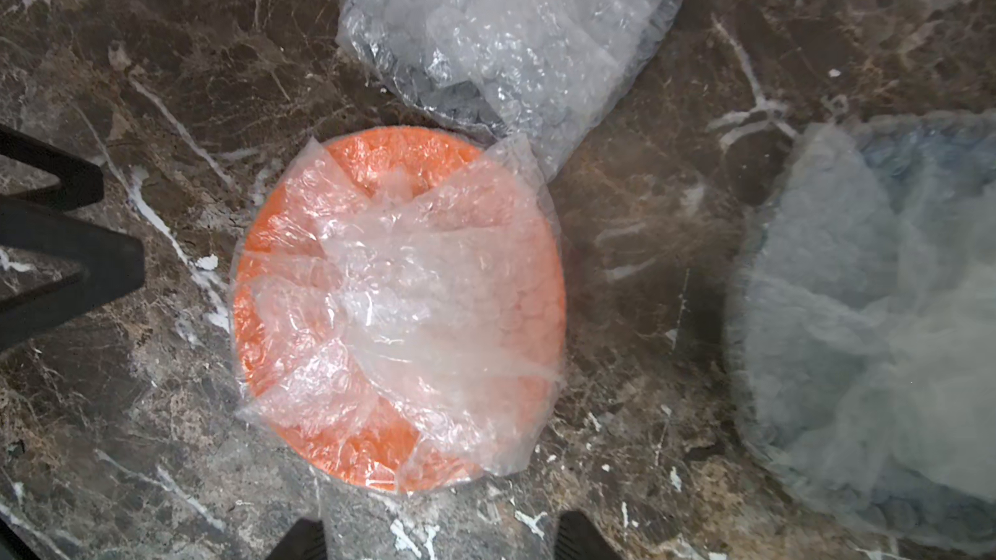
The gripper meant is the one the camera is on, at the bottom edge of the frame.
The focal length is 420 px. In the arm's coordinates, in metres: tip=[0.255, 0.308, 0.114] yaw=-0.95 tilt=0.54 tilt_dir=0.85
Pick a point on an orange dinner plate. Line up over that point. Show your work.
Orange dinner plate: pixel (401, 146)
Spot straight below the gripper: (464, 450)
Gap right in the picture ≈ -0.031 m
Gap up in the picture ≈ 0.119 m
Picture right, in the arm's axes = (cos(yaw), sin(yaw)) = (cos(-0.95), sin(-0.95)) = (0.582, -0.813)
Picture up, in the arm's axes = (-sin(yaw), cos(yaw)) = (0.813, 0.582)
Move = gap right · picture right + gap up · picture up = -0.031 · (0.582, -0.813) + 0.119 · (0.813, 0.582) = (0.079, 0.094) m
New position = tip + move = (0.255, 0.308) + (0.079, 0.094) = (0.334, 0.402) m
Distance to move = √(0.079² + 0.094²) = 0.123 m
Lined up already (within 0.02 m)? 0.123 ≥ 0.02, so no
